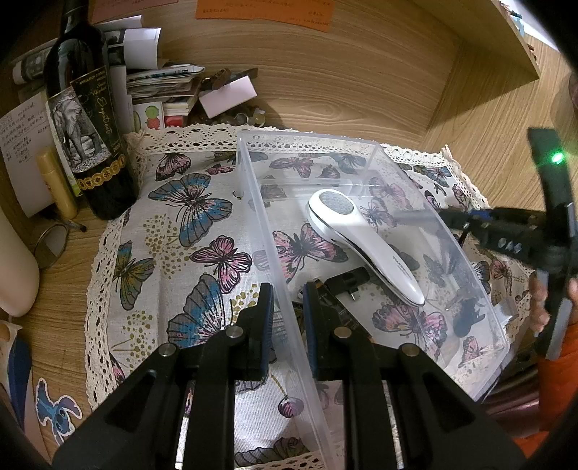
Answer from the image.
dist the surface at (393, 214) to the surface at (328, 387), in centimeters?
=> Looks like 19.4 centimeters.
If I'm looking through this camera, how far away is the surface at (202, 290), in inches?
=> Looks like 6.4 inches.
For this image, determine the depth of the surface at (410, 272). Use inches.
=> Approximately 7.2 inches.
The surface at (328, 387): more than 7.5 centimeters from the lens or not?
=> yes
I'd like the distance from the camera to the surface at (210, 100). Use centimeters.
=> Roughly 23.7 centimeters.
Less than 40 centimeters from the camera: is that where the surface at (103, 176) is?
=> yes
